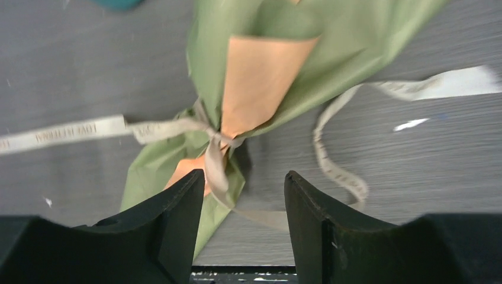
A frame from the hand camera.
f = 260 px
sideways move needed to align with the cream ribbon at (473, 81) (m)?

0.213m right to line up with the cream ribbon at (473, 81).

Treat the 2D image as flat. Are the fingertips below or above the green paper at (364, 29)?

In the 2D image, the fingertips are below the green paper at (364, 29).

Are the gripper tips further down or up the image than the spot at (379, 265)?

The gripper tips are further up in the image.

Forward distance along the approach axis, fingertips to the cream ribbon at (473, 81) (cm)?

About 11.4cm along the axis.

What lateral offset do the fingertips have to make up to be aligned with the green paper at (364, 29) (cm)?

From here, 9.8cm right.

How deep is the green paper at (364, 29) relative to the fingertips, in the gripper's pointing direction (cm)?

12.1cm along the approach axis.

